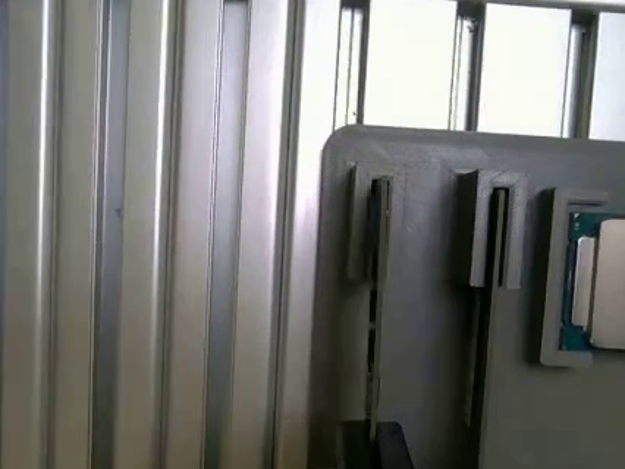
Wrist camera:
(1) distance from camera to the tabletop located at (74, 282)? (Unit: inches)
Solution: 7.8 inches
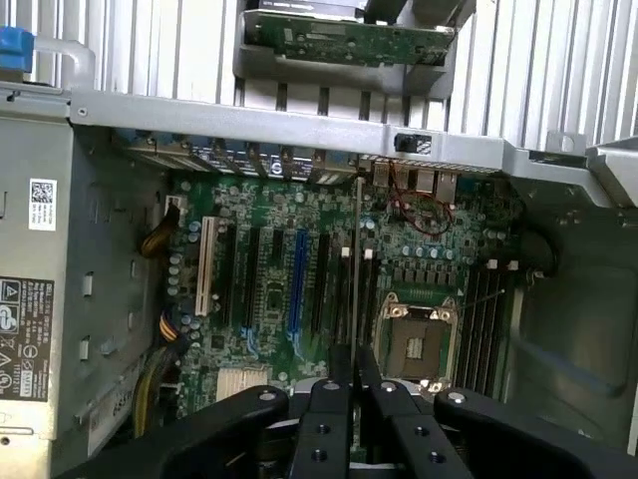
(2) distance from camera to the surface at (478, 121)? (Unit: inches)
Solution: 15.0 inches
